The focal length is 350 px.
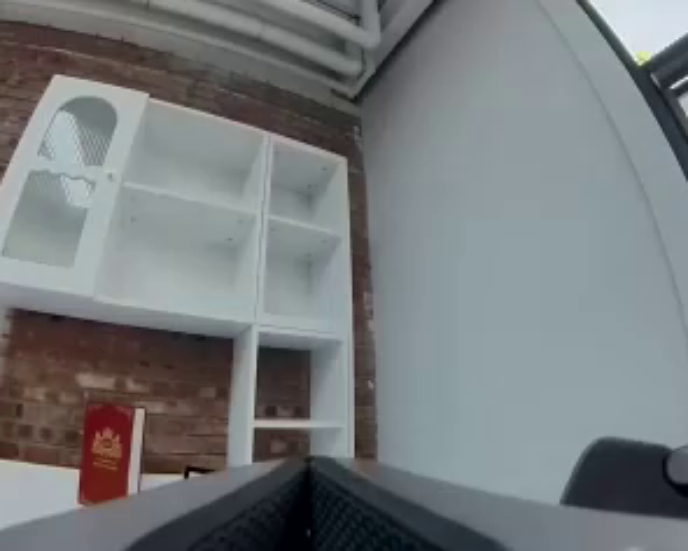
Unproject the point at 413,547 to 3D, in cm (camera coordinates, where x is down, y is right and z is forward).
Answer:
(5.7, 1.6, 6.3)

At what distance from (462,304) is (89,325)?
119.0cm

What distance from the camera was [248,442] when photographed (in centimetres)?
78.9

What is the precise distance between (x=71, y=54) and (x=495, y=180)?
1802mm

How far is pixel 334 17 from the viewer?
1.35m

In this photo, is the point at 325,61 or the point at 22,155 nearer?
the point at 22,155

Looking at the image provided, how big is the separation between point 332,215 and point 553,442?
98.2 cm

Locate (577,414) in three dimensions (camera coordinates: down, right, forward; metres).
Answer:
(0.331, 0.575, 0.750)

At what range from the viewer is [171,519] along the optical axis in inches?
2.44

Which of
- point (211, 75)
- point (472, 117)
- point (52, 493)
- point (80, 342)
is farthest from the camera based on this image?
point (211, 75)

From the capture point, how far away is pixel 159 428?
938 mm

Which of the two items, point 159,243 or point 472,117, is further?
point 472,117

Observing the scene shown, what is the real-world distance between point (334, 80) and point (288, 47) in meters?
0.31

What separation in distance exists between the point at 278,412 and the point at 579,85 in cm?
140.7

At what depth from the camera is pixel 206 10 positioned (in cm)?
123.8

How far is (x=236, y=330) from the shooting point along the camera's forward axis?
980 millimetres

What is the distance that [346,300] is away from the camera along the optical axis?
1089mm

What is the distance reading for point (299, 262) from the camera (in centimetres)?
132.2

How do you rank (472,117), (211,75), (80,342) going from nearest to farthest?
(80,342) < (472,117) < (211,75)

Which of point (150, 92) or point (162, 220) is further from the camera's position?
point (150, 92)

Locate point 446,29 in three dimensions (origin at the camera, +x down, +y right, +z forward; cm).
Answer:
(-112.5, 48.3, 141.9)

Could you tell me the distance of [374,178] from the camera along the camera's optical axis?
1723mm

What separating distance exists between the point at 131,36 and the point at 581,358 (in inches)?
83.59
